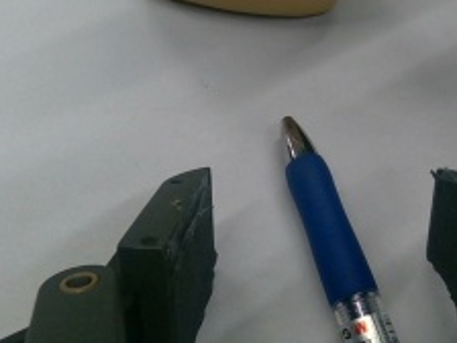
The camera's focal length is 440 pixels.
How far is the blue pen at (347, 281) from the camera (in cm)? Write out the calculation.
Physical span ≈ 1.1 cm
Endpoints: (325, 290), (371, 273)
Span in pixels = √((371 - 325)² + (290 - 273)²) = 49 px
Depth = focal length × physical span / span in pixels = 440 × 1.1 / 49 = 9.9 cm
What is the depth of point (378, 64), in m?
0.15
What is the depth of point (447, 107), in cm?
14.6
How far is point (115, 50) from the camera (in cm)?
14.3
